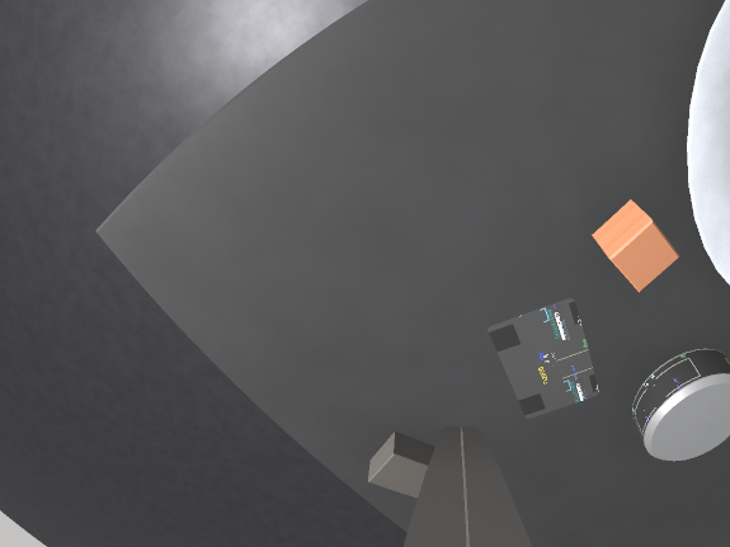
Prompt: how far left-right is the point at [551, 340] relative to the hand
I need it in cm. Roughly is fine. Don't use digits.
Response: Seven centimetres right.

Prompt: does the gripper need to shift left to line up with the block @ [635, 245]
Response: No.

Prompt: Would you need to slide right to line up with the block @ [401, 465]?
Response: No.

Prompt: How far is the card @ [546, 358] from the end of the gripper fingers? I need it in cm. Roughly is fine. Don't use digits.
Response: Seventeen centimetres.

